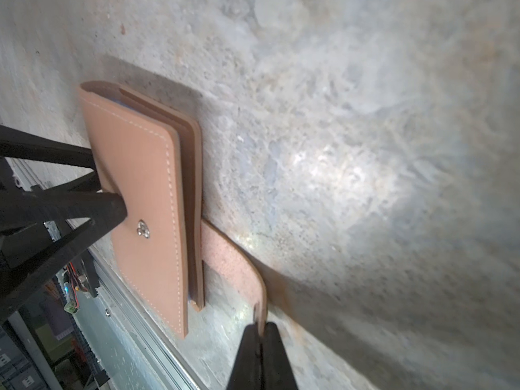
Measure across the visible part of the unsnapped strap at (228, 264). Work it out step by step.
Real span ≈ 4.5 cm
Edge pixels: (200, 227), (267, 314)
Apparent span = √((267 − 200)² + (314 − 227)²) = 110 px
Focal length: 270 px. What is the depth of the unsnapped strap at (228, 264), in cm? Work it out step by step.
Depth = focal length × real span ÷ apparent span = 270 × 4.5 ÷ 110 = 11.0 cm
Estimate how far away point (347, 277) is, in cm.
7.8
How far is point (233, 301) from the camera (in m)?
0.128
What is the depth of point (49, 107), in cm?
23.7
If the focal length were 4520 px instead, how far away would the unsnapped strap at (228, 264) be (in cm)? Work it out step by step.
Depth = focal length × real span ÷ apparent span = 4520 × 4.5 ÷ 110 = 184.9 cm
